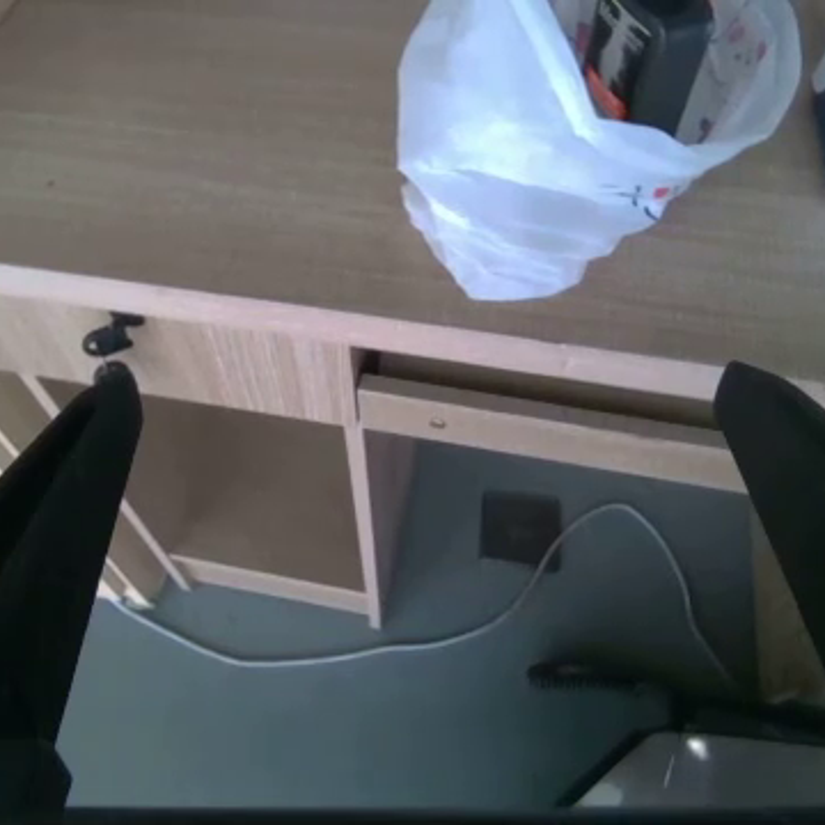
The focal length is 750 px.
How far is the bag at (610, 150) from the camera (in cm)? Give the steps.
Actual size ≈ 16.6 cm
Endpoints: (399, 150), (741, 150)
Apparent size = 741 - 399 = 342 px
Distance = focal length * actual size / apparent size = 750 * 16.6 / 342 = 36.4 cm
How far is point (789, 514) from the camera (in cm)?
10.6
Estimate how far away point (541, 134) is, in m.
0.31
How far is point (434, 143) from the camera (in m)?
0.34
